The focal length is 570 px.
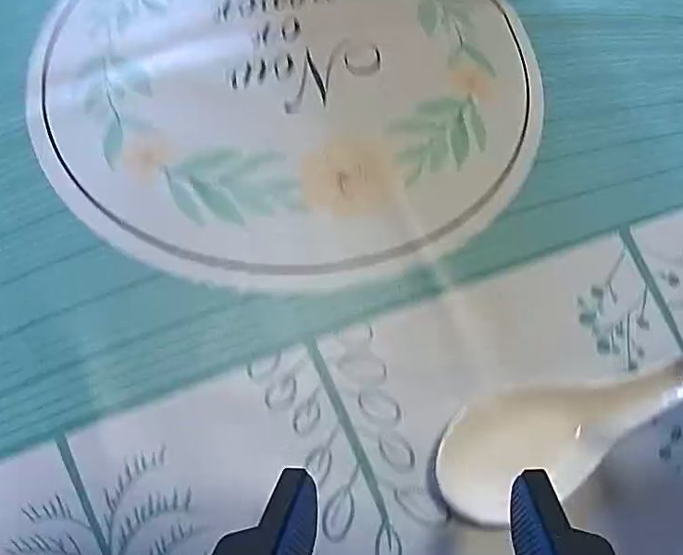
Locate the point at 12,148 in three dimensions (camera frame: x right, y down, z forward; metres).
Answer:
(-0.117, -0.048, 0.173)

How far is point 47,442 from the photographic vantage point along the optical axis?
14.4cm

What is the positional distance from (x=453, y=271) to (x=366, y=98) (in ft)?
0.234

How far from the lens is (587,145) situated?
8.27 inches

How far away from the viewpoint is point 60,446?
0.144 meters

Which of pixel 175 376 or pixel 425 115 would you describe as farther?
pixel 425 115

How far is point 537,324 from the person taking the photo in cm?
18.0

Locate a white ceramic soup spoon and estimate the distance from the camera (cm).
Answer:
(521, 448), 16.3 cm

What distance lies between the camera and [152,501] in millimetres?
144

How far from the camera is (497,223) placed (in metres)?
0.190

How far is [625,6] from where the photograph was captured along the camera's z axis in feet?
0.826

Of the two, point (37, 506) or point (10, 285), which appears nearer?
point (37, 506)

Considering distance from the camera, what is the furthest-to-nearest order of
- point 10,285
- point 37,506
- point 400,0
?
1. point 400,0
2. point 10,285
3. point 37,506

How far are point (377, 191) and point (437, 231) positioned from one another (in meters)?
0.024

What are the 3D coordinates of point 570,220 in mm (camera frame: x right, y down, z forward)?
(83, -22, 196)

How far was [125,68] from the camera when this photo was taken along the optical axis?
0.622ft

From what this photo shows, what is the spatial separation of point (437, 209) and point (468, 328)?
4.2 centimetres
